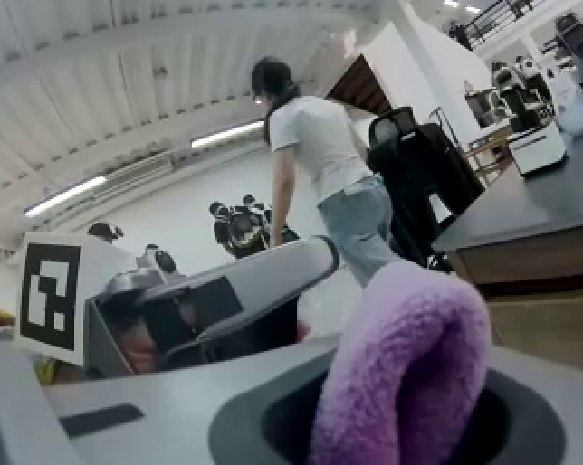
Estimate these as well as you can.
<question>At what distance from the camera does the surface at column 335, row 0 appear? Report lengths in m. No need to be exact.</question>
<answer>The camera is 2.46 m from the surface at column 335, row 0.</answer>
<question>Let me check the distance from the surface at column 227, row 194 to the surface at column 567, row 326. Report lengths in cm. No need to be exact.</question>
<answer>I get 511 cm.</answer>
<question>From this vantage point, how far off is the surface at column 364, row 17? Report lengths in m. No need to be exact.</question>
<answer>Roughly 2.73 m from the viewpoint.</answer>
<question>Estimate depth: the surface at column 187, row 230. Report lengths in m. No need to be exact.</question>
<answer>4.84 m from the camera.</answer>
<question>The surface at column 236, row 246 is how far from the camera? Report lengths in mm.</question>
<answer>Somewhere near 3435 mm.</answer>
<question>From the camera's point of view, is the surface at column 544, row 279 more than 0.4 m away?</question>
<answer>No</answer>
